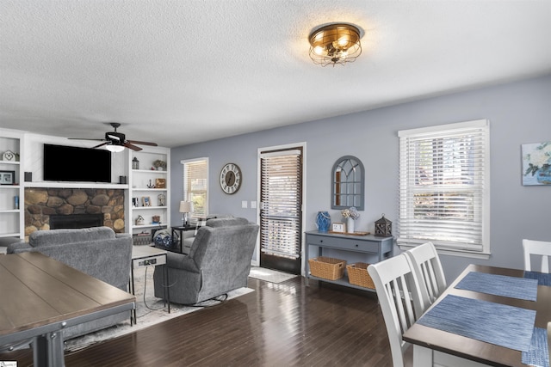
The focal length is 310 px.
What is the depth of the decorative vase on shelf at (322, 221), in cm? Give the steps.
Opposite edges: (323, 211), (323, 232)
Actual span ≈ 31.9 cm
Span in the image = 232 − 211 = 21 px
Distance = focal length × actual span ÷ span in the image = 310 × 31.9 ÷ 21 = 470.9 cm
